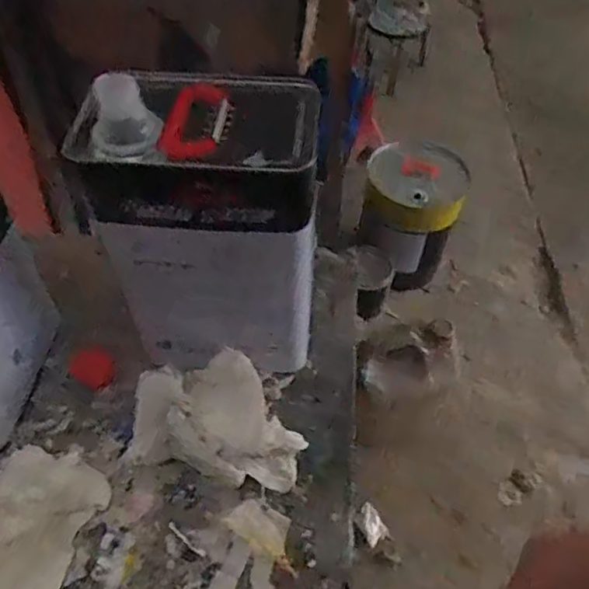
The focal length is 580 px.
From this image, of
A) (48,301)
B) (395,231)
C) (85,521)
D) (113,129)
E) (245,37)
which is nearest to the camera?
(113,129)

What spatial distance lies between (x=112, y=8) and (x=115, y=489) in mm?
651

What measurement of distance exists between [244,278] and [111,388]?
0.568ft

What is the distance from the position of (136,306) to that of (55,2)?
529 mm

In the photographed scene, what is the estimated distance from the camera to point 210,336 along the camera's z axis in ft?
1.782

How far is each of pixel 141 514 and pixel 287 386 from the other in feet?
0.562

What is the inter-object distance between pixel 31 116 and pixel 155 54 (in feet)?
0.721

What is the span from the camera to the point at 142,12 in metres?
0.804

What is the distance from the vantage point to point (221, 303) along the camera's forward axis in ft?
1.737

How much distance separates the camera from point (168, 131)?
15.76 inches

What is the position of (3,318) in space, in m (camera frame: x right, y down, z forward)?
(-0.257, 0.021, 0.512)

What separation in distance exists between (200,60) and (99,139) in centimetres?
51.6

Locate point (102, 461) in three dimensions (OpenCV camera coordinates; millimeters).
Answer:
(-171, 149, 517)

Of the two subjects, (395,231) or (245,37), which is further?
(395,231)

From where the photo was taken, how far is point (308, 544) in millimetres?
473

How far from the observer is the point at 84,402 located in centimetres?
55.3

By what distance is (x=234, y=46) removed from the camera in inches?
32.78

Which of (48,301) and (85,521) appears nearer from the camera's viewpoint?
(85,521)

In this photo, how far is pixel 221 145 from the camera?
403mm

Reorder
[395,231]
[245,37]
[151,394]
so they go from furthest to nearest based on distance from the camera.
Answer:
[395,231] → [245,37] → [151,394]

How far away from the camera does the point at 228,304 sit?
1.738 ft

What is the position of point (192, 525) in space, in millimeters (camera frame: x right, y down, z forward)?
(-84, 190, 478)

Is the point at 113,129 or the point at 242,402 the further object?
the point at 242,402
